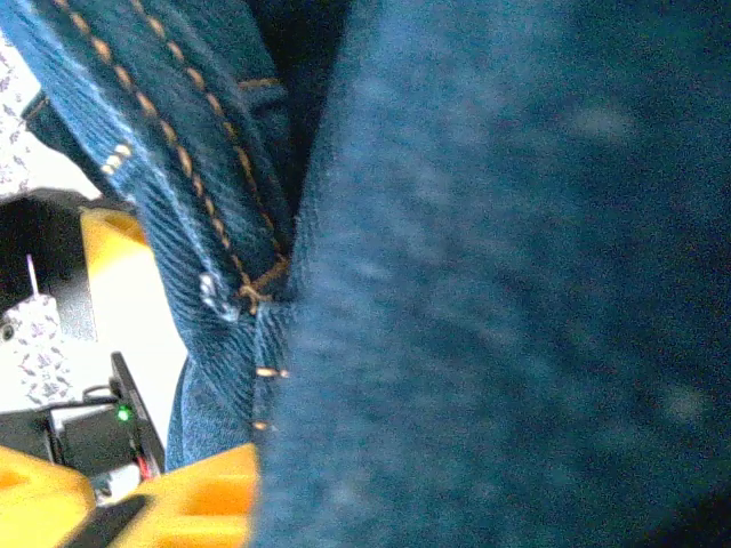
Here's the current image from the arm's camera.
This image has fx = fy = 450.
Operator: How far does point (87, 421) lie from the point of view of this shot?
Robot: 42.8 cm
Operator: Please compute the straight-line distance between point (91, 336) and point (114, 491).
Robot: 34.7 cm
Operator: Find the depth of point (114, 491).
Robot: 44.7 cm
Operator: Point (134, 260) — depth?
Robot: 17.6 cm
